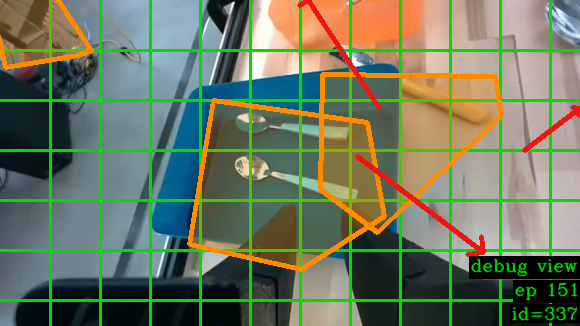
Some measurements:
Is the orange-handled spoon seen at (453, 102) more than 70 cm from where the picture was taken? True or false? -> false
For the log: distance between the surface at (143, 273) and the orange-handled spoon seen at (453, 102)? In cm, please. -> About 155.7 cm apart.
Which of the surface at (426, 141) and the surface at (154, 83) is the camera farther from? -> It's the surface at (154, 83).
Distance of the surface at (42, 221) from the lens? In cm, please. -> It's 185.8 cm away.
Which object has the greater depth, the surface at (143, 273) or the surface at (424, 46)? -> Farther: the surface at (143, 273)
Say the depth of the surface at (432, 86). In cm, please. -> Somewhere near 32.5 cm.
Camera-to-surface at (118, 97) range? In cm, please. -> About 204.4 cm.
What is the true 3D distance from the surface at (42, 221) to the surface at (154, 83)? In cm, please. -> roughly 113.6 cm
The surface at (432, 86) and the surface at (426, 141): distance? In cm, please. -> roughly 6.8 cm
